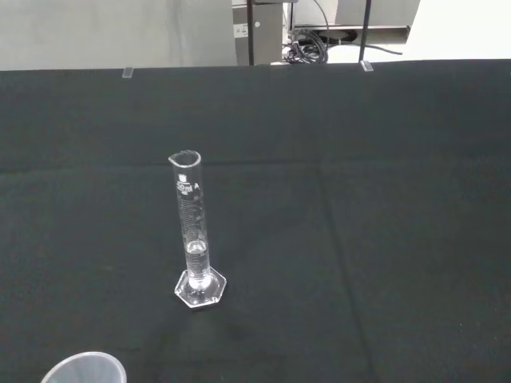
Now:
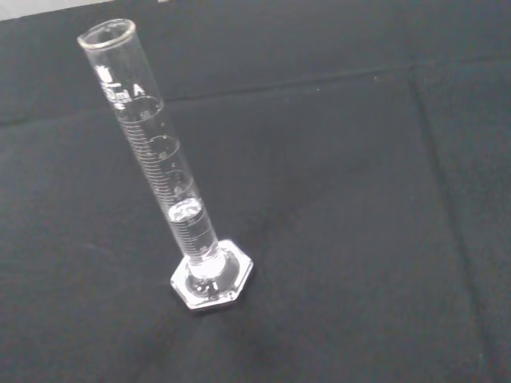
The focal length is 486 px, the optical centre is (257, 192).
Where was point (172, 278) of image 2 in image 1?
[175, 289]
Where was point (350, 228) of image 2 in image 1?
[283, 261]
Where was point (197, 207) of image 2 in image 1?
[203, 246]
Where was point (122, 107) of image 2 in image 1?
[186, 193]
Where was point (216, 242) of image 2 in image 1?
[209, 267]
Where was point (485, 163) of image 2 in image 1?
[358, 226]
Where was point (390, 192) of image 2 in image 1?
[306, 240]
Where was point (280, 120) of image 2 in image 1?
[234, 187]
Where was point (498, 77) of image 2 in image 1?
[368, 172]
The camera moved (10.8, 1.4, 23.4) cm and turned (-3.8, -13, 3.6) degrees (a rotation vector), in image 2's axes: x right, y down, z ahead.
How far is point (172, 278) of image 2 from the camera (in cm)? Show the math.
Same point in image 1: (175, 289)
Lens distortion: small
With the camera's turn undone = (175, 289) rotated by (3.8, 13, -3.6) degrees = (291, 256)
Disparity in x = 291 − 172 = 119 px
Pixels from centre = 291 − 257 = 34 px
Depth = (focal length × move right − pixels from centre × move ahead) ÷ disparity = (486 × 10.8 − 34 × 23.4) ÷ 119 = (5248.8 − 795.6) ÷ 119 = 4453.2 ÷ 119 = 37.4 cm
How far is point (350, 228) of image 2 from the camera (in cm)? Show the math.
Same point in image 1: (283, 261)
Lens distortion: small
With the camera's turn undone = (283, 261) rotated by (3.8, 13, -3.6) degrees = (400, 225)
Disparity in x = 400 − 350 = 50 px
Pixels from centre = 400 − 257 = 143 px
Depth = (focal length × move right − pixels from centre × move ahead) ÷ disparity = (486 × 10.8 − 143 × 23.4) ÷ 50 = (5248.8 − 3346.2) ÷ 50 = 1902.6 ÷ 50 = 38.1 cm
